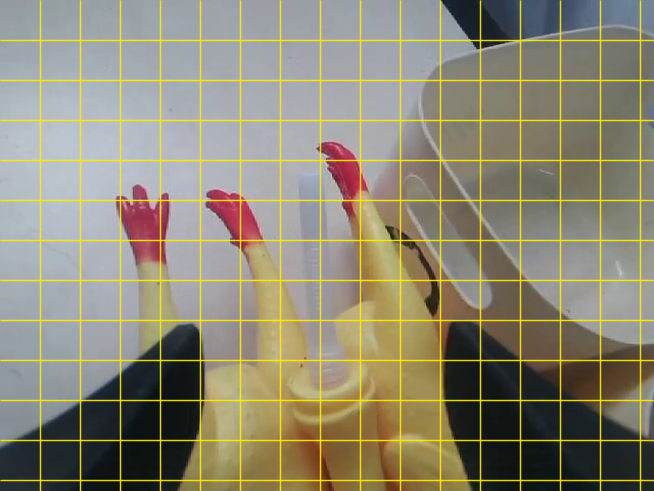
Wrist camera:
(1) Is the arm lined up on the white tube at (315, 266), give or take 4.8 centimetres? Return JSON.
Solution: {"answer": true}
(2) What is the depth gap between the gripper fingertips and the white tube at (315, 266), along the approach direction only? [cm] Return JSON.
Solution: {"answer_cm": 10.7}
